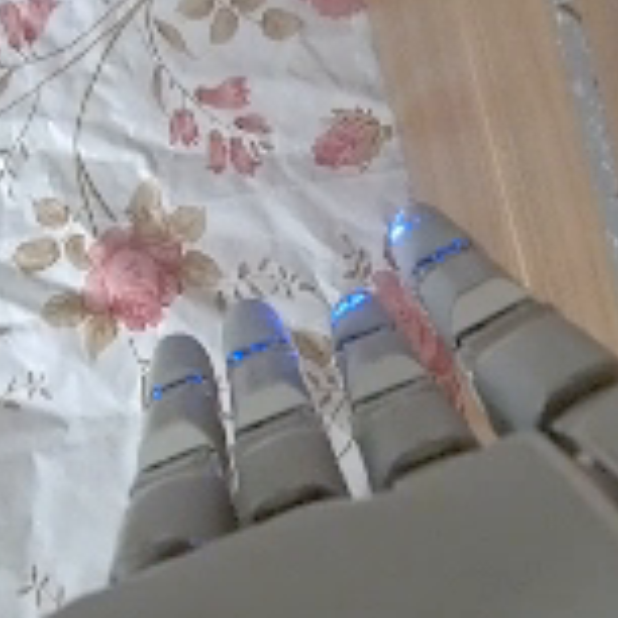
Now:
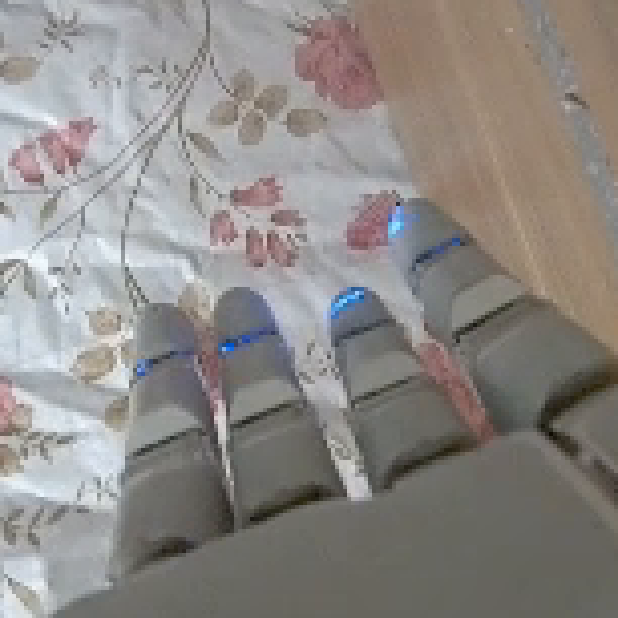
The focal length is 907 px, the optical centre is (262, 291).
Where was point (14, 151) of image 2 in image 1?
out of view
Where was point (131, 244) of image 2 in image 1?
[85, 133]
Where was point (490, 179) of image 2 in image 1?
[469, 102]
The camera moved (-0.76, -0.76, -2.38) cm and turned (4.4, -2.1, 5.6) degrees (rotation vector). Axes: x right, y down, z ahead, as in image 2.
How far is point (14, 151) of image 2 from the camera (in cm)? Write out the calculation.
In image 1: out of view, so can't triangulate
Depth by eye ≈ 55.1 cm
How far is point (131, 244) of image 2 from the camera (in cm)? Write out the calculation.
In image 1: (85, 133)
Lens distortion: small, but non-square pixels can throw off triangulation
Depth by eye ≈ 53.9 cm
